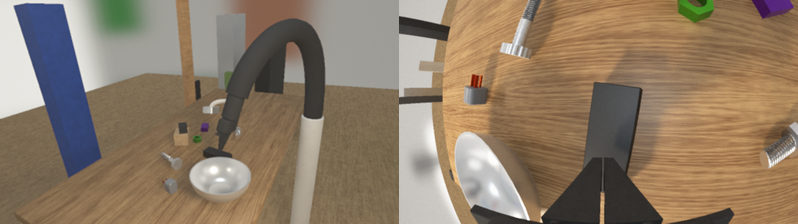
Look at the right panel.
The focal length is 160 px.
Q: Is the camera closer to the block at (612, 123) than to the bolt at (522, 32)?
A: Yes
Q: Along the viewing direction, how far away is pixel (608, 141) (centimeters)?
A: 12.8
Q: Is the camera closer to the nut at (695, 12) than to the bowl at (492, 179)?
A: Yes
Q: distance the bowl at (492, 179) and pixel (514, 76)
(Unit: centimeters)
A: 17.0
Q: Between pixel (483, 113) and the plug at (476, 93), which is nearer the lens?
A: plug at (476, 93)
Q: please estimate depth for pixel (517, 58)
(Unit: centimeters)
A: 18.6
